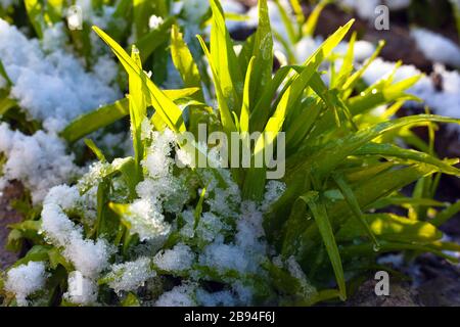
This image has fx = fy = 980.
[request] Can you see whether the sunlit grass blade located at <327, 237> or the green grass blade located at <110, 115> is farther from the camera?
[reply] The green grass blade.
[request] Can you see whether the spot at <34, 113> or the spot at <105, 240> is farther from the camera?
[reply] The spot at <34, 113>.
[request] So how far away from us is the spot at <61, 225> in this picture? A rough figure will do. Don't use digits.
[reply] Four hundred forty-four millimetres.
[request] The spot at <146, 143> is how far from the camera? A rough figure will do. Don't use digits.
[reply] Four hundred forty-one millimetres.
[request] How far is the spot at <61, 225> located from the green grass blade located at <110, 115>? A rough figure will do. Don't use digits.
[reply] Seventy-three millimetres.
